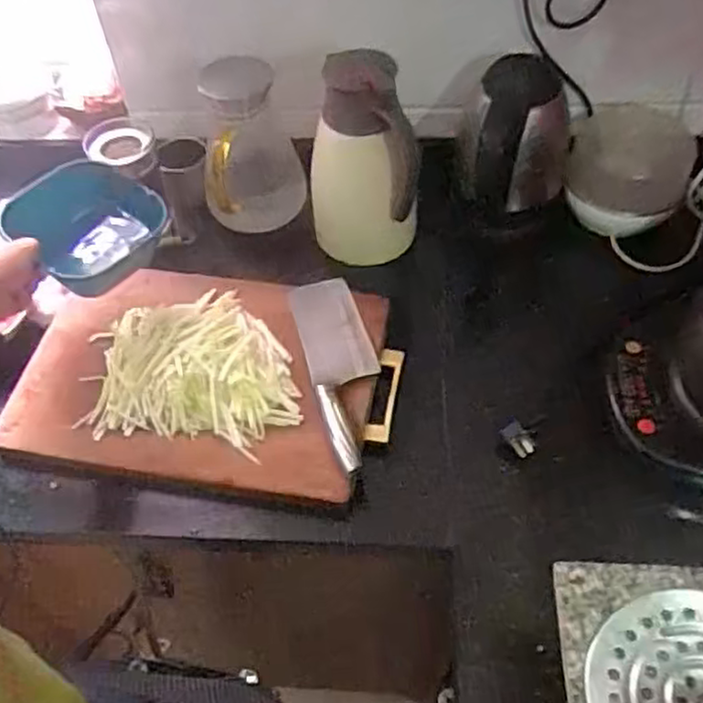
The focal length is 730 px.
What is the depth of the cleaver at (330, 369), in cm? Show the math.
Edges: (299, 286), (357, 472)
Physical size ≈ 21.5 cm
Size in the image = sqrt((357 - 299)^2 + (472 - 286)^2) = 195 px
Depth = focal length * physical size / size in the image = 730 * 21.5 / 195 = 80.5 cm
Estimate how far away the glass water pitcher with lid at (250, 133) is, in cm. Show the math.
Edges: (246, 55), (259, 233)
Physical size ≈ 23.4 cm
Size in the image = sqrt((259 - 246)^2 + (233 - 55)^2) = 178 px
Depth = focal length * physical size / size in the image = 730 * 23.4 / 178 = 96.0 cm
